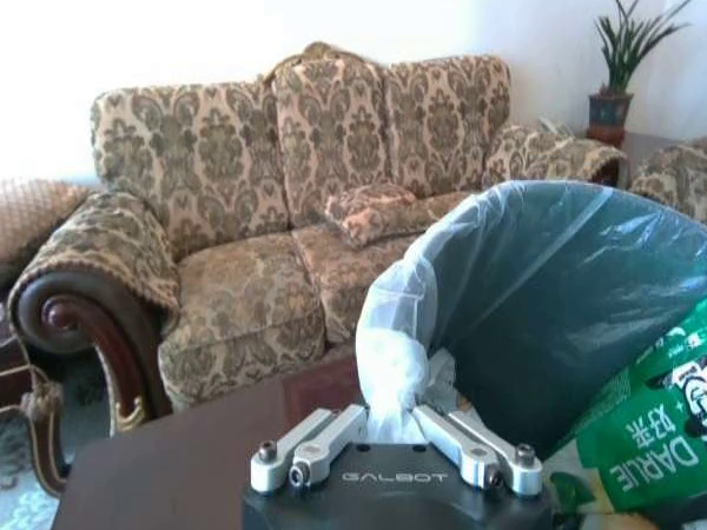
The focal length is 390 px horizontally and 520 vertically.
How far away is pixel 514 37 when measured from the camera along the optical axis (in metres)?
2.400

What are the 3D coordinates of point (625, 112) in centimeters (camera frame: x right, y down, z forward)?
(179.5, -75.5, 246.6)

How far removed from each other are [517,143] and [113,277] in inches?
72.29

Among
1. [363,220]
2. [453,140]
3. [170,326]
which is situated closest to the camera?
[170,326]

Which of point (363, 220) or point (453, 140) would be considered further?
point (453, 140)

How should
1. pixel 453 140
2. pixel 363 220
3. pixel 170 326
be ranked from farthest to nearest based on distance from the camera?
pixel 453 140
pixel 363 220
pixel 170 326

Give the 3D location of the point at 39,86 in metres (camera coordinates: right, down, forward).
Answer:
(-1.349, -0.575, 1.677)

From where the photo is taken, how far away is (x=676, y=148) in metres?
1.514

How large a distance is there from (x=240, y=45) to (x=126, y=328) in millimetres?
1211

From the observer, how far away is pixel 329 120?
1.818 meters

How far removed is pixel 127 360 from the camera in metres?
1.176

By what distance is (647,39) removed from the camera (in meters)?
2.358

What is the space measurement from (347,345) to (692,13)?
9.916ft

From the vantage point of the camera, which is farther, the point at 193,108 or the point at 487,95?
the point at 487,95

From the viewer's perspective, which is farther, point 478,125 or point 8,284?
point 478,125

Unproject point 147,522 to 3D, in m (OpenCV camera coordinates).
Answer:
(-0.352, 0.331, 0.652)

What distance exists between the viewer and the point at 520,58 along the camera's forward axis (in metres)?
2.453

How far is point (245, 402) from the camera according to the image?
0.865 m

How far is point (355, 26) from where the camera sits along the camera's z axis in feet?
6.743

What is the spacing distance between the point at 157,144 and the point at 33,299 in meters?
0.705

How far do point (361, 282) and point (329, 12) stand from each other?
122.4 cm

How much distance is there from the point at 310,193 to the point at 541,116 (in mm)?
1786

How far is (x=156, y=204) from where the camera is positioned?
1.620m
